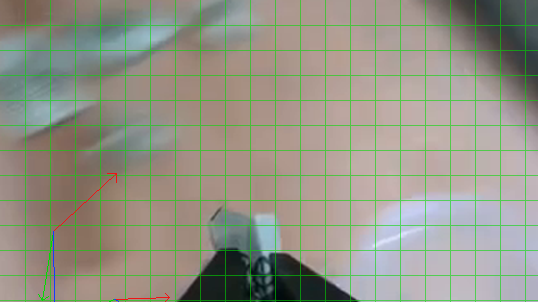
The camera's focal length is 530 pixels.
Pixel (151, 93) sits 0.320 m from the camera.
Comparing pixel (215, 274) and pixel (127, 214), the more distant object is pixel (127, 214).
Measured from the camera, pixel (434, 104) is 0.404 m away.
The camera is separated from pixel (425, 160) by 0.353 m.
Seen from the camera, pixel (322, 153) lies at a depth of 0.327 m.
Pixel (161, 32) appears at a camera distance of 0.371 m.
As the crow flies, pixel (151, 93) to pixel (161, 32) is 0.070 m.
